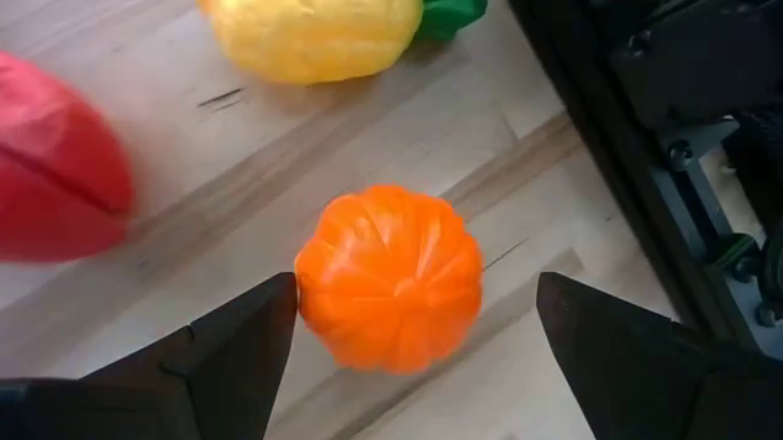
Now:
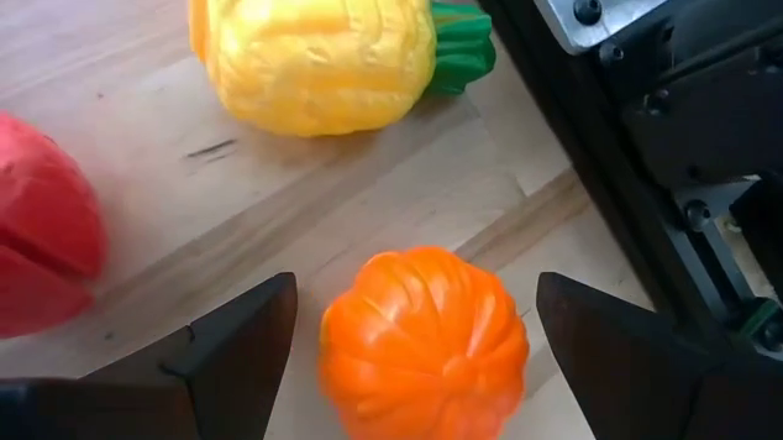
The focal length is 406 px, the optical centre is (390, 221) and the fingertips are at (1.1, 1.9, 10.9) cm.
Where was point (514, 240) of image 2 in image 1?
[505, 180]
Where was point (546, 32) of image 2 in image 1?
out of view
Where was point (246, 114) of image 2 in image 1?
[247, 64]
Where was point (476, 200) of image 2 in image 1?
[468, 143]
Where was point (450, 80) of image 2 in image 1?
[441, 26]
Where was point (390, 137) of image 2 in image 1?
[386, 83]
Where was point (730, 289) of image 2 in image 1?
[709, 226]
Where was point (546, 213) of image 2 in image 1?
[538, 155]
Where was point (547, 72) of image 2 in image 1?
[541, 17]
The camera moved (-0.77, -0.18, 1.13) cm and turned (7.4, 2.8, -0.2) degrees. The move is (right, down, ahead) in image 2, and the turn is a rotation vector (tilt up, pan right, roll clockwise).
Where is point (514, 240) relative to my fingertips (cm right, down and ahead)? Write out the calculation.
Same point in image 1: (505, 180)
Lens distortion: small
With the camera's turn undone = (505, 180) rotated by (-7.4, -2.8, 0.2) degrees = (483, 233)
Disparity in x = 483 - 514 = -31 px
Pixels from centre = 483 - 390 = 93 px
Depth = (focal length * move right - pixels from centre * move ahead) / disparity = (406 * (-0.77) - 93 * 1.13) / (-31) = (-312.62 - 105.09) / (-31) = -417.71 / (-31) = 13.5 cm
Right of the camera = (x - centre x) * depth / focal length = (514 - 390) * 13.5 / 406 = 4.1 cm
Down from the camera = (y - centre y) * depth / focal length = (240 - 221) * 13.5 / 406 = 0.6 cm
From the fingertips = (right, down, depth) - fingertips = (4.1, 0.6, 13.5) - (1.1, 1.9, 10.9) = (3.0, -1.3, 2.6) cm
Would the fingertips close on that exact spot? no
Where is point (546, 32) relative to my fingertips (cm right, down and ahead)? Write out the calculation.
Same point in image 1: out of view, so can't triangulate
Depth by eye ~ 12.5 cm
Right of the camera = (x - centre x) * depth / focal length = (546 - 390) * 12.5 / 406 = 4.8 cm
Down from the camera = (y - centre y) * depth / focal length = (32 - 221) * 12.5 / 406 = -5.8 cm
From the fingertips = (right, down, depth) - fingertips = (4.8, -5.8, 12.5) - (1.1, 1.9, 10.9) = (3.7, -7.7, 1.6) cm
Would the fingertips close on that exact spot? no
